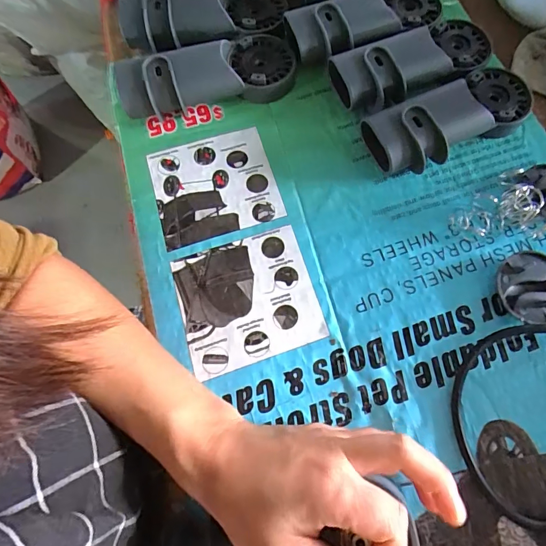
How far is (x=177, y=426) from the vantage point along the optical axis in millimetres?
257

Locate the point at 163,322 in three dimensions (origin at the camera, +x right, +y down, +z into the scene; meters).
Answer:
(-0.084, 0.037, 0.334)

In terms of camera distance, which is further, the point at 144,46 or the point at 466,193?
the point at 144,46

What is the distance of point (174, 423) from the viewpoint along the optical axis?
25.7cm

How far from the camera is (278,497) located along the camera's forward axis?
0.22 meters

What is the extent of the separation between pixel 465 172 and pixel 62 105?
1.27 m

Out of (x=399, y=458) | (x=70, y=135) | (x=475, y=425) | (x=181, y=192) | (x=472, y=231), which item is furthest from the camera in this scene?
(x=70, y=135)

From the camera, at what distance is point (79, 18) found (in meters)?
0.82

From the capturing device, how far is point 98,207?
115.6 cm

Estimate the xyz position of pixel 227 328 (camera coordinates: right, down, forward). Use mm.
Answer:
(-34, 41, 322)

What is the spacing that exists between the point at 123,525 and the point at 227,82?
1.106ft

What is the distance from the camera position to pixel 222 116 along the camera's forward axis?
14.99 inches

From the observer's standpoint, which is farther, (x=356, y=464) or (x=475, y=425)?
(x=475, y=425)

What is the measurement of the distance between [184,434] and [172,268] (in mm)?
135

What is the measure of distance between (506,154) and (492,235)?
8.6 cm

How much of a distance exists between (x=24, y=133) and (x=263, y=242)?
110.1 cm

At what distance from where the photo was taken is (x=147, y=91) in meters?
0.36

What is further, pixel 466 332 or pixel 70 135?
pixel 70 135

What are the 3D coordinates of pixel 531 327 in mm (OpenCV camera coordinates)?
(192, 40, 280)

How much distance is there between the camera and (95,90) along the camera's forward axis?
3.391 feet

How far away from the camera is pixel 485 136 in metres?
0.34

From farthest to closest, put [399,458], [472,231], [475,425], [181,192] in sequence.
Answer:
[181,192] > [472,231] > [475,425] > [399,458]

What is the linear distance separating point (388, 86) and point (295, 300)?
0.689 ft
